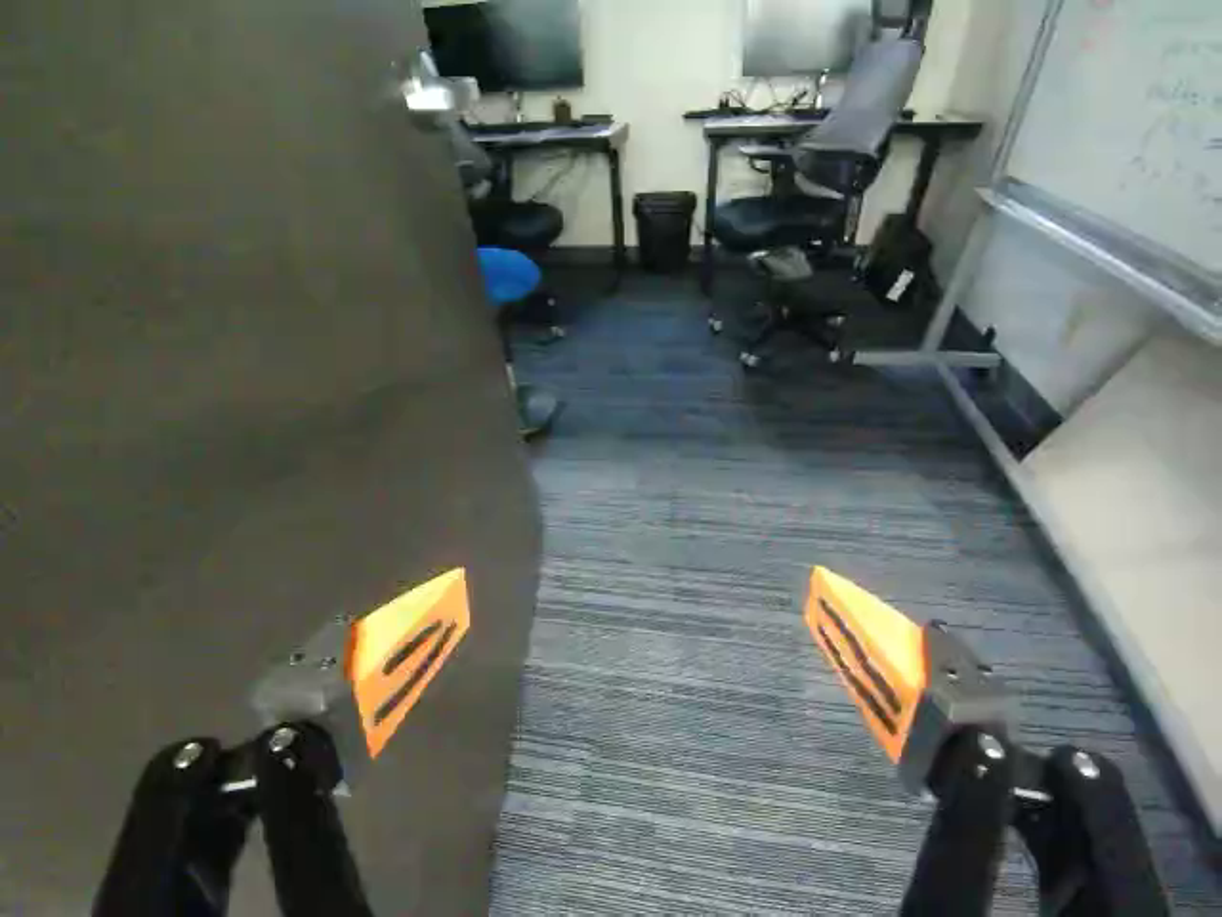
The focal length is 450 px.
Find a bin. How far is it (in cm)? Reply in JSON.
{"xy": [663, 230], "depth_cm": 269.4}
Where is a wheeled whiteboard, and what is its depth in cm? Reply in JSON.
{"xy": [1129, 191], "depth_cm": 91.7}
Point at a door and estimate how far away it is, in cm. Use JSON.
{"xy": [230, 383], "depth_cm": 30.9}
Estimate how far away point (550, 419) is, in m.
1.680
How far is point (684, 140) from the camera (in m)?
2.551
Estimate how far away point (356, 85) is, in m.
0.462
